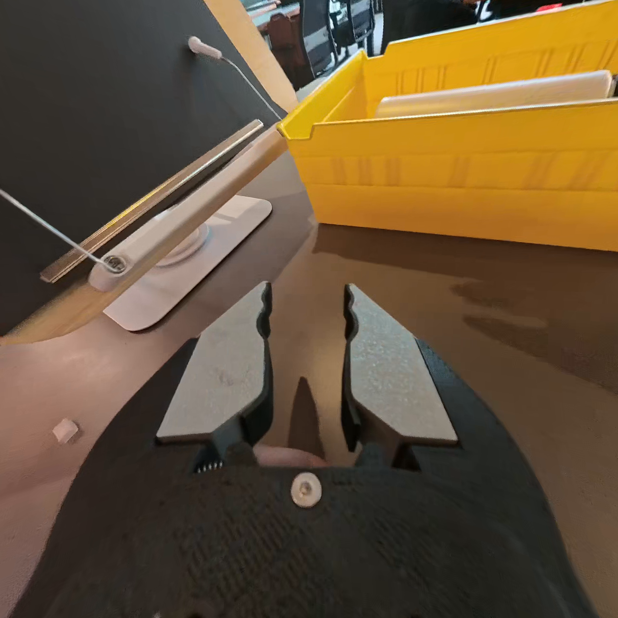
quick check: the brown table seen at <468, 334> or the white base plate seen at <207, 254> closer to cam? the brown table
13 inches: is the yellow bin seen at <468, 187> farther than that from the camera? nope
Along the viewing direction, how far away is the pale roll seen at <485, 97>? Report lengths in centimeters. 23.6 centimeters
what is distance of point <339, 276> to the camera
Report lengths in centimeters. 24.1 centimeters
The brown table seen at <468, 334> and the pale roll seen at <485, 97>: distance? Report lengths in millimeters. 224 millimeters
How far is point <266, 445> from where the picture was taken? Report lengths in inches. 6.5 inches
